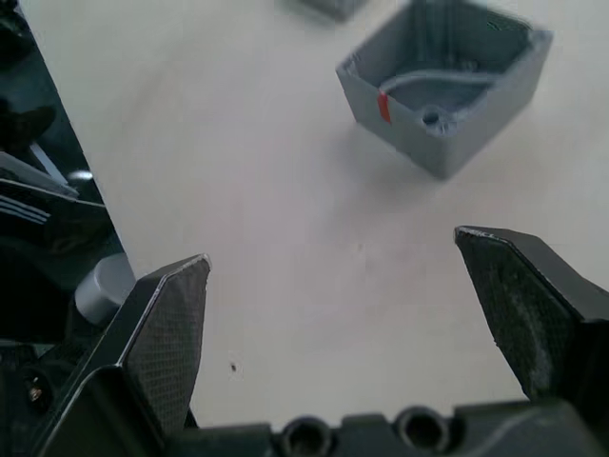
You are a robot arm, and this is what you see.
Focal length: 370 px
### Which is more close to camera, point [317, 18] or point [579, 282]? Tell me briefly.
Point [579, 282].

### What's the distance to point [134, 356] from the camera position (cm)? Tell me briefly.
Somewhere near 6.2 centimeters.

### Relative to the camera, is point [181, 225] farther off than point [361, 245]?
yes

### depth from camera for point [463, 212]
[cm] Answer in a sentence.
I'd say 19.5 centimeters.

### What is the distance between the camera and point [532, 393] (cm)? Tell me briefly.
7.2 centimeters from the camera.

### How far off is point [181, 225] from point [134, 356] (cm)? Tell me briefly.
About 19.8 centimeters.

